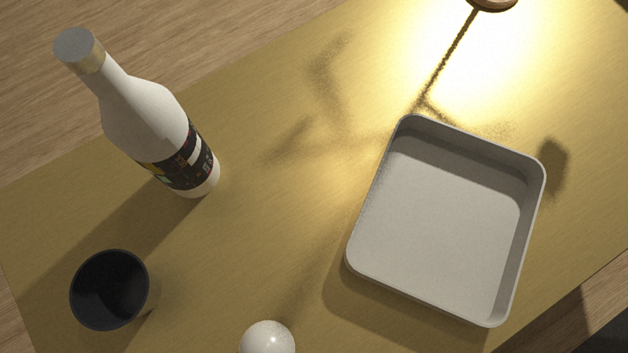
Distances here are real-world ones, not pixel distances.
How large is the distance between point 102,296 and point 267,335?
21.9cm

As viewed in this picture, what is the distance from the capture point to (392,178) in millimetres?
573

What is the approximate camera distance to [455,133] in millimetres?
558

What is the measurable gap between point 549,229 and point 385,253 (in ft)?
0.754

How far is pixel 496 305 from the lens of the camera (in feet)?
1.681

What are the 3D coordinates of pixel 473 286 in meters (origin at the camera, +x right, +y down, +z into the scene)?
(0.208, 0.144, 0.528)

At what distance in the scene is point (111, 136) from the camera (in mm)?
385

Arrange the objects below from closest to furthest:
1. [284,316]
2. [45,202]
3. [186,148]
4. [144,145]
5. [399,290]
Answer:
[144,145] → [186,148] → [399,290] → [284,316] → [45,202]

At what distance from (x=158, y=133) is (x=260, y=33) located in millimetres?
1069

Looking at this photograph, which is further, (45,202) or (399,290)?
(45,202)

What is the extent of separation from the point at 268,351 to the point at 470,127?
41.8 centimetres

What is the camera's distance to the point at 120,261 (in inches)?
19.84

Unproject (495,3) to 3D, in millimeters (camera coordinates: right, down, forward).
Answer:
(291, -279, 650)

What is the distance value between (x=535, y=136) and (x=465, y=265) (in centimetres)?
22.6

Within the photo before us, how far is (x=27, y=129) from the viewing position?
1.260 m

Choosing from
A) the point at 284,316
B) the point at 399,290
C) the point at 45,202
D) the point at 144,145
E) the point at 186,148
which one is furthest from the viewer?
the point at 45,202

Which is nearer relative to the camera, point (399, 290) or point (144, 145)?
point (144, 145)

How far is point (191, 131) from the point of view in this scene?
448 millimetres

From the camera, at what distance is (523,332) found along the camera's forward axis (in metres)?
1.075

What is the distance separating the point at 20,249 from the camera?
0.549 metres

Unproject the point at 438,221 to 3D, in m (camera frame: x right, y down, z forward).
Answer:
(0.171, 0.062, 0.554)

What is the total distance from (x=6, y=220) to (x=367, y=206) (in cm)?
50.1

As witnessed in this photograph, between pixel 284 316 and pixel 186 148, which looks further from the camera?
pixel 284 316
